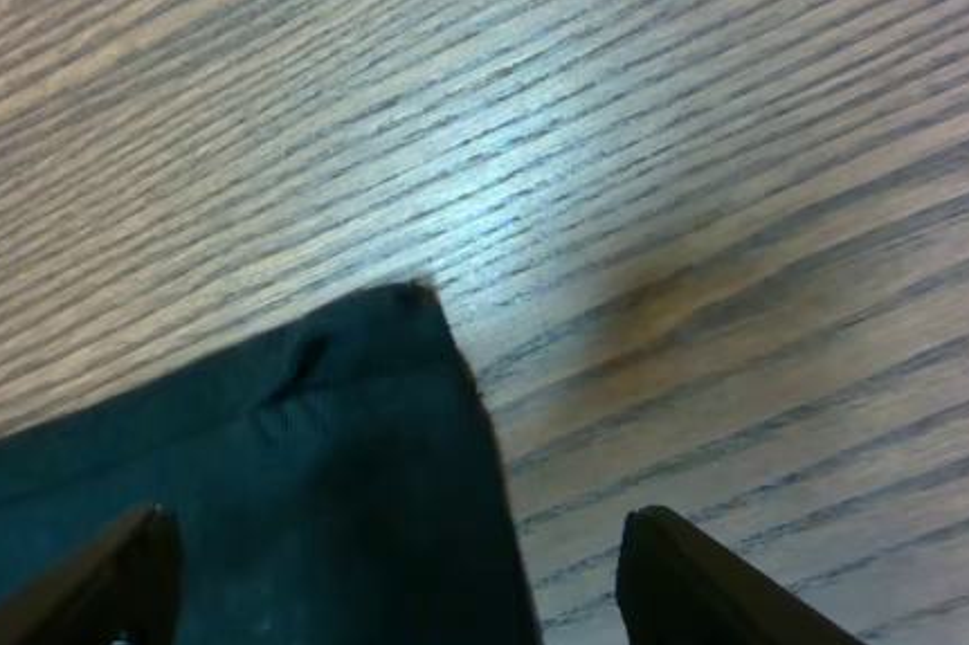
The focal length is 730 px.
Is the dark fabric at <306, 446> leftward or rightward of the gripper?

left

Tell me how much farther the gripper must advance to line up with the dark fabric at <306, 446>. Measure in m. Roughly is fine. Just the number.

0.06

